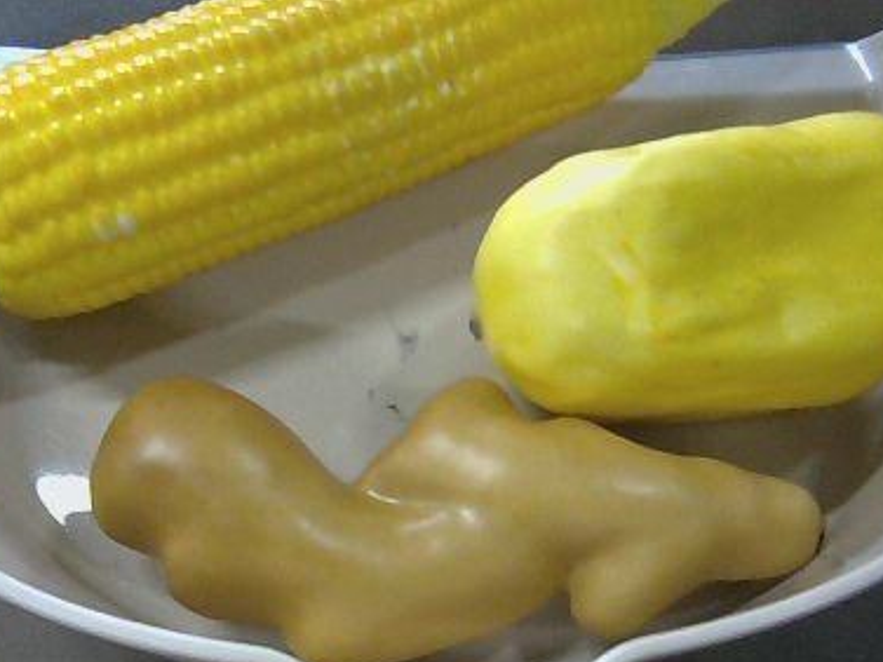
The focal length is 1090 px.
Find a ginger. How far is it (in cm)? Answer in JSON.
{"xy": [491, 512], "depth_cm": 18.4}
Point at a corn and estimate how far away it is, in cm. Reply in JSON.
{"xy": [170, 144], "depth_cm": 20.2}
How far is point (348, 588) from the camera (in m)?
0.182
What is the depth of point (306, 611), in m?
0.183
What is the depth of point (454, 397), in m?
0.194
